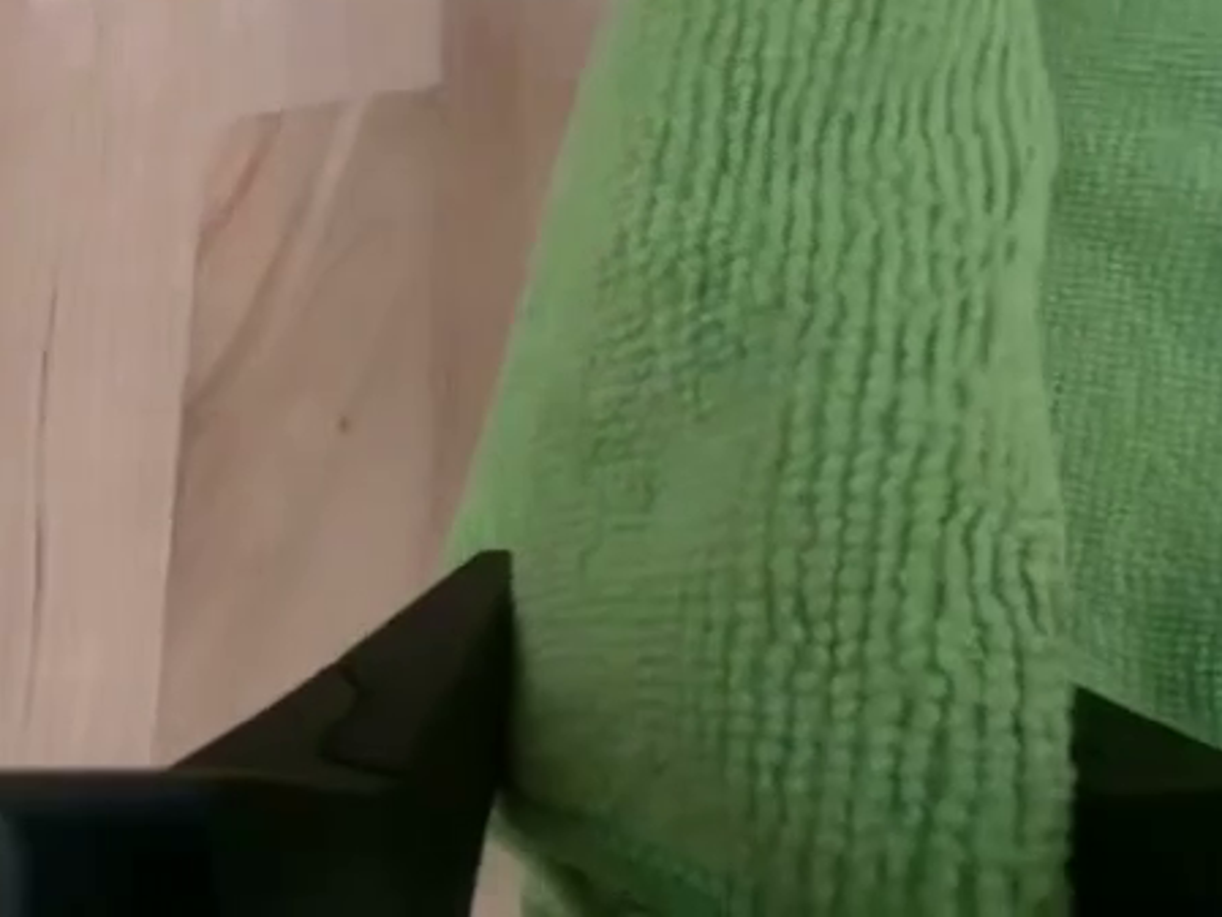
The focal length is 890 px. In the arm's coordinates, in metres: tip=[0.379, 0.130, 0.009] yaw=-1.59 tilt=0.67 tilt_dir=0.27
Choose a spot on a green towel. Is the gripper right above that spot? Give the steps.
Green towel: pixel (806, 591)
Going straight down, the gripper lands at: (662, 583)
Offset right in the image: about 0.016 m
Offset up in the image: about -0.005 m
Image right, in the arm's axes = (cos(yaw), sin(yaw)) = (cos(-1.59), sin(-1.59)) = (-0.019, -1.000)
Image up, in the arm's axes = (-sin(yaw), cos(yaw)) = (1.000, -0.019)
Move = offset right * image right + offset up * image up = 0.016 * (-0.019, -1.000) + (-0.005) * (1.000, -0.019) = (-0.005, -0.016) m
Target = tip + move = (0.379, 0.130) + (-0.005, -0.016) = (0.374, 0.114) m
Length of the move = sqrt((-0.005)^2 + (-0.016)^2) = 0.017 m
Lined up (within 0.02 m)? 0.017 < 0.02, so yes
